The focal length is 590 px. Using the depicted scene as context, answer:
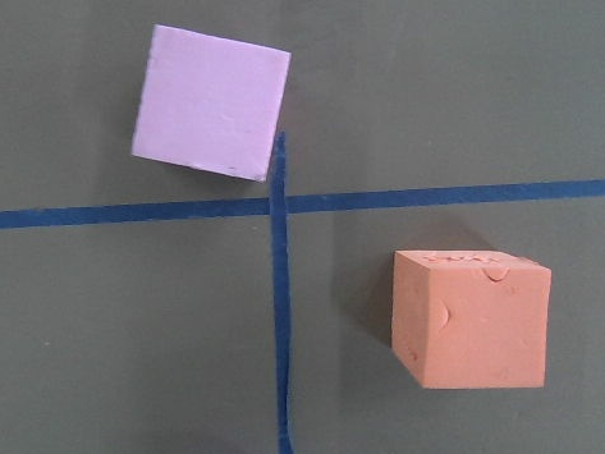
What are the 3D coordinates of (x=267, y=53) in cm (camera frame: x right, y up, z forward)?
(-1.5, 7.8, 26.5)

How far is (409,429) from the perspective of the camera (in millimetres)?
353

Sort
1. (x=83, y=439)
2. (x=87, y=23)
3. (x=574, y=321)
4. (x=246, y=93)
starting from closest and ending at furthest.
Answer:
(x=246, y=93) < (x=87, y=23) < (x=83, y=439) < (x=574, y=321)

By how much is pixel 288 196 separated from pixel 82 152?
115 mm

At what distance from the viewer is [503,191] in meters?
0.35

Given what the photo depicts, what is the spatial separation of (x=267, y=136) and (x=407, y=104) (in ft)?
0.34

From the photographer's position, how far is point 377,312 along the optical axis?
34.6cm

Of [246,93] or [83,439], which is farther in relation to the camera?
[83,439]

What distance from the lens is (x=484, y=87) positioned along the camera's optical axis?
1.118ft

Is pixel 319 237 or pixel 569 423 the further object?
pixel 569 423

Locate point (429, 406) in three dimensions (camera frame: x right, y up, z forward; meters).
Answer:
(0.074, -0.105, 0.354)

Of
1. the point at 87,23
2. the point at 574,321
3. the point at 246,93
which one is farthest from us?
the point at 574,321

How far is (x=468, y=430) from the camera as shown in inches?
14.07

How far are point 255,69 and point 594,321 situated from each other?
25.1cm

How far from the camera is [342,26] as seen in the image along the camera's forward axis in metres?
0.33

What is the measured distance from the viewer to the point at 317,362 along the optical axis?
0.34m

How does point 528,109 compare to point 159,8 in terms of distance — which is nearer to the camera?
point 159,8

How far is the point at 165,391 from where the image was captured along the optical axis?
33.4 centimetres

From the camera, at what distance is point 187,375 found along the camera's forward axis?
0.34 m

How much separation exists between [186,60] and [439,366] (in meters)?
0.18

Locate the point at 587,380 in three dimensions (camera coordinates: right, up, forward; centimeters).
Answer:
(17.0, -9.2, 36.5)

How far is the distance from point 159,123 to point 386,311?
0.557 ft

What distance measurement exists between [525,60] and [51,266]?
0.944 feet
